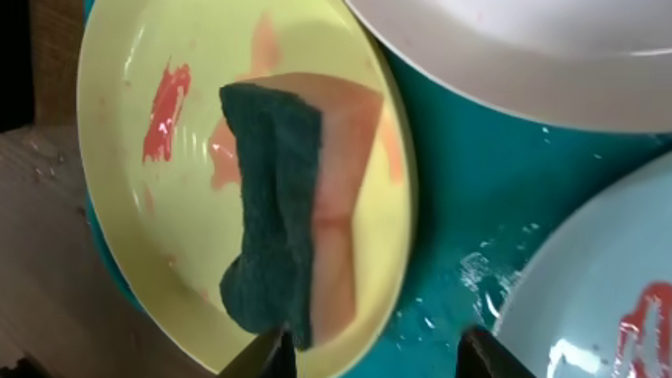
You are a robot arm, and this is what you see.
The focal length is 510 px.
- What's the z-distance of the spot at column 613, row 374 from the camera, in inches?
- I'd say 5.6 inches.
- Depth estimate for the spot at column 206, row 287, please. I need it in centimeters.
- 25.5 centimeters.
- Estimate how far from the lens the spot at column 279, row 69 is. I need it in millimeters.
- 194 millimeters from the camera.
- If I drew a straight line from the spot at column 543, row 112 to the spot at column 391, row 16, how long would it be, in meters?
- They're about 0.053 meters apart.
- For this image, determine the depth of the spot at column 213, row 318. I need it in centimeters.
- Somewhere near 25.1 centimeters.
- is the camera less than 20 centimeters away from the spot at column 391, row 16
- yes
